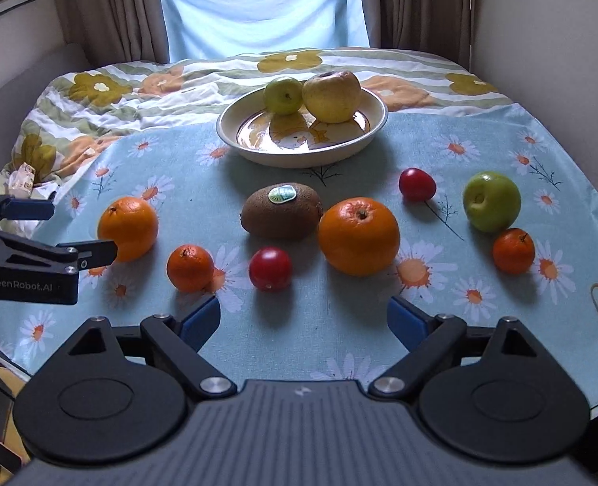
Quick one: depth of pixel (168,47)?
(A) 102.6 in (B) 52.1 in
B
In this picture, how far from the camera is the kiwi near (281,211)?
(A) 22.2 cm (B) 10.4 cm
A
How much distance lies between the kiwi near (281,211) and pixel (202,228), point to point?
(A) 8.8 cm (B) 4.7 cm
A
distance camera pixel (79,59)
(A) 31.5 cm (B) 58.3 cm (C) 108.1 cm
C
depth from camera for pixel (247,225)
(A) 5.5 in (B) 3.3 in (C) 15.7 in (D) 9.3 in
D
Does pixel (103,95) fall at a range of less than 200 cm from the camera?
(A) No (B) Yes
B
